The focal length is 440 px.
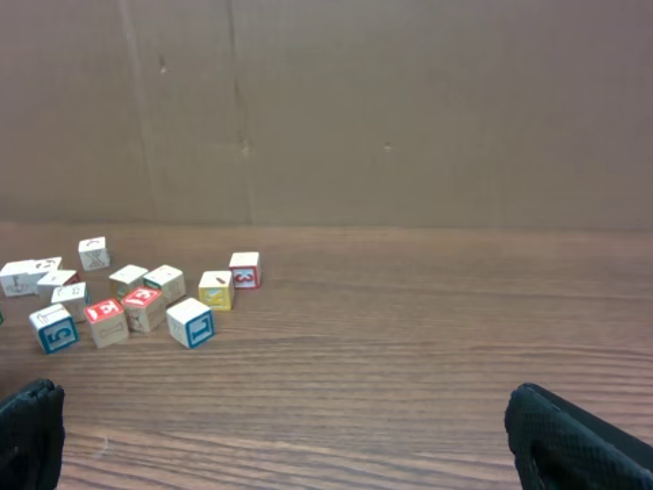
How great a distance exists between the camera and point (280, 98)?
22.12 inches

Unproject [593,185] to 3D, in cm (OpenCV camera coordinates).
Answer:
(33.8, -7.5, 57.9)

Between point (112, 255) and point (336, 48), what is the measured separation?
15.33 inches

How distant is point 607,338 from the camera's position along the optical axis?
0.403 meters

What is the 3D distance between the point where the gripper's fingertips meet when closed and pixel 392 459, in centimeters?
23.0

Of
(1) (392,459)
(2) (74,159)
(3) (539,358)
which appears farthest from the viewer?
(2) (74,159)

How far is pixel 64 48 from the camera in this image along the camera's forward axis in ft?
1.826

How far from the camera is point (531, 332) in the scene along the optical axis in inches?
16.22

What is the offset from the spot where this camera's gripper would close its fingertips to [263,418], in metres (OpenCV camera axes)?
(-0.040, 0.093, 0.228)

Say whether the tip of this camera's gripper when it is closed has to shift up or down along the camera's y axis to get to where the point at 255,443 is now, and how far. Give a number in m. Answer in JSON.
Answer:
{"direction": "down", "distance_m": 0.103}

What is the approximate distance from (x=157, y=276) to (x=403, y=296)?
0.258 meters

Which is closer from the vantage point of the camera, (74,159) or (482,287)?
(482,287)

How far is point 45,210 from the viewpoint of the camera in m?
0.677

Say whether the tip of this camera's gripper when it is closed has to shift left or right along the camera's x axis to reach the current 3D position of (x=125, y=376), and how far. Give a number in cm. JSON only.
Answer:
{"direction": "left", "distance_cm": 16.3}

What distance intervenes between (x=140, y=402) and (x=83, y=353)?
0.097m

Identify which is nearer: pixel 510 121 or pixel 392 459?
pixel 392 459

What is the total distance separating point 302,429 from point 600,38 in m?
0.518

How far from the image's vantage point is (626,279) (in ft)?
1.609

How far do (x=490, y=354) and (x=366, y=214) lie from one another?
0.287m

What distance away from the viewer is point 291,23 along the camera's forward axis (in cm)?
52.2

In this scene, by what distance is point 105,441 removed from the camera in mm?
303

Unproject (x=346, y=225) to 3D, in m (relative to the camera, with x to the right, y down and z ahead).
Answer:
(0.027, -0.028, 0.634)

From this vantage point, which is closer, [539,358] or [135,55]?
[539,358]

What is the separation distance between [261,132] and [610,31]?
0.414 metres

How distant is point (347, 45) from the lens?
0.528 metres

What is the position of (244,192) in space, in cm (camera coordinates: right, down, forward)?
(-11.8, -7.5, 62.5)

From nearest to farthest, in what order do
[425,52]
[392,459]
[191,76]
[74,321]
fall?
[392,459] < [74,321] < [425,52] < [191,76]
